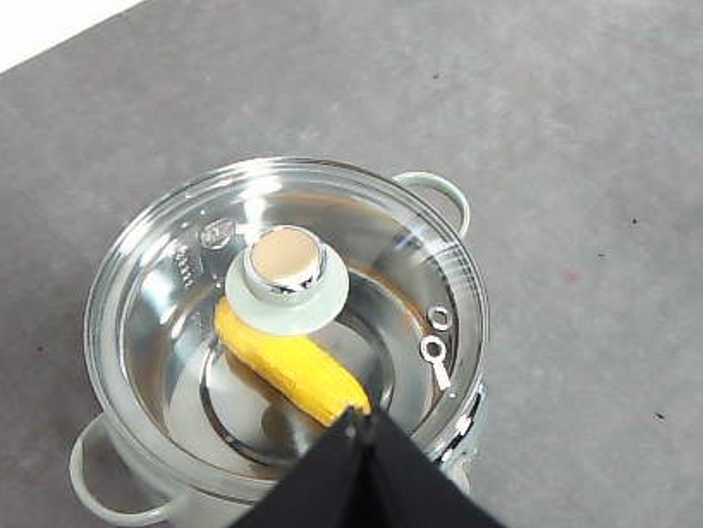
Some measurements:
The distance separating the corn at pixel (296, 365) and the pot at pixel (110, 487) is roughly 6.6 inches.
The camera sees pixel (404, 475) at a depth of 4.0 inches.
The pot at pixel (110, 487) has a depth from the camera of 21.8 inches.
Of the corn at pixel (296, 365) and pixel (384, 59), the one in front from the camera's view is the corn at pixel (296, 365).
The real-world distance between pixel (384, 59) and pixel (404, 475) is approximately 29.6 inches.
